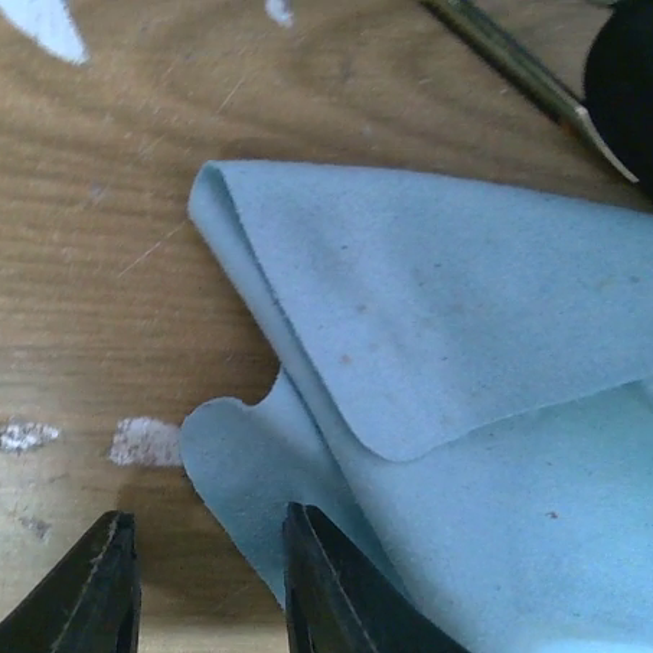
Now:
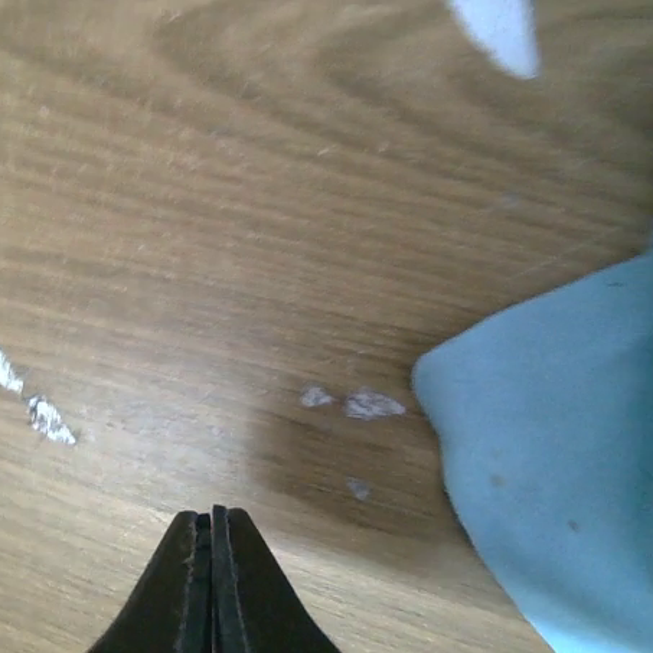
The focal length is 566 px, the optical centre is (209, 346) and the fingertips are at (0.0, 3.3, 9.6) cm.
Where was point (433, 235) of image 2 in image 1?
[33, 241]
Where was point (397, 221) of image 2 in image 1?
out of view
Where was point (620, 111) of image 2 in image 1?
[174, 88]
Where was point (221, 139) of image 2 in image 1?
out of view
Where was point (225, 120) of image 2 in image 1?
out of view
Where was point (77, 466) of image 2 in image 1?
out of view
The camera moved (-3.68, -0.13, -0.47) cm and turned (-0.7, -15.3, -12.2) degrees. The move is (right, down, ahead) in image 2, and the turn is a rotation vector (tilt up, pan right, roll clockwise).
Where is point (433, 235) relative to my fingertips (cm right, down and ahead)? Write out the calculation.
Match in image 1: (33, 241)
Lens distortion: small
Corrected for the turn = (33, 241) rotated by (0.7, 15.3, 12.2) degrees = (214, 220)
Shift in x = 214 - 433 = -219 px
Pixels from centre = 214 - 209 = 5 px
Depth = (focal length * move right - pixels from centre * move ahead) / shift = (566 * (-3.68) - 5 * (-0.47)) / (-219) = (-2082.88 - (-2.35)) / (-219) = -2080.53 / (-219) = 9.5 cm
Right of the camera = (x - centre x) * depth / focal length = (433 - 209) * 9.5 / 566 = 3.8 cm
Down from the camera = (y - centre y) * depth / focal length = (235 - 346) * 9.5 / 566 = -1.9 cm
Offset = (right, down, depth) - fingertips = (3.8, -1.9, 9.5) - (0.0, 3.3, 9.6) = (3.8, -5.2, -0.1) cm
Would closing now pinch that exact spot? no
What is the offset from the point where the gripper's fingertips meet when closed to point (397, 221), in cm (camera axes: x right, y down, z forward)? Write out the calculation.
Match in image 1: out of view, so can't triangulate
Estimated depth ~ 9.5 cm
Right of the camera = (x - centre x) * depth / focal length = (397 - 209) * 9.5 / 566 = 3.2 cm
Down from the camera = (y - centre y) * depth / focal length = (221 - 346) * 9.5 / 566 = -2.1 cm
Offset = (right, down, depth) - fingertips = (3.2, -2.1, 9.5) - (0.0, 3.3, 9.6) = (3.2, -5.4, -0.1) cm
Would closing now pinch that exact spot? no
